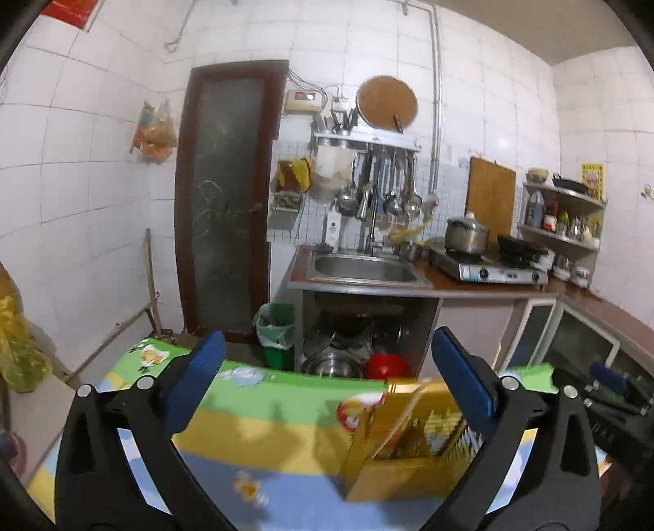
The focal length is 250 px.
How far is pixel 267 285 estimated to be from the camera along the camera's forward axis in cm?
152.3

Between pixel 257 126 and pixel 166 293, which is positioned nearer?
pixel 257 126

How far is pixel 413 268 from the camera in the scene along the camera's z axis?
121.9 centimetres

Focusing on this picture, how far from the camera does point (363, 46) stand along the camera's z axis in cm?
113.3

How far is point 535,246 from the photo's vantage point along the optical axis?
3.632 feet

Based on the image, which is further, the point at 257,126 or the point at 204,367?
the point at 257,126

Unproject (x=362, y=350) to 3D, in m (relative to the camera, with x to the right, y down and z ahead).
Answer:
(0.192, 0.485, 1.295)

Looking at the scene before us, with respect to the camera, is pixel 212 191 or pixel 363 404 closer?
pixel 363 404

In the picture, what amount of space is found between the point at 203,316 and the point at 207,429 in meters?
1.511

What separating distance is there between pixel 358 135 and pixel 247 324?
4.513 feet

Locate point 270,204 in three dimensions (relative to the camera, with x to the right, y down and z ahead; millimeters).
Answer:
(-323, -322, 1403)

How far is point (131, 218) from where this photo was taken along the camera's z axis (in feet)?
3.924

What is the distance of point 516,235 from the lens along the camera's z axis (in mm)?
1499

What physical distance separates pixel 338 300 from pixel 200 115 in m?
1.367

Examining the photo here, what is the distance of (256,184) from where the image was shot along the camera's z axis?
137.2 centimetres

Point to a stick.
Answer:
[403,417]

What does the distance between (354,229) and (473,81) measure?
139.0 cm

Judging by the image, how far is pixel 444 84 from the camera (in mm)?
1211
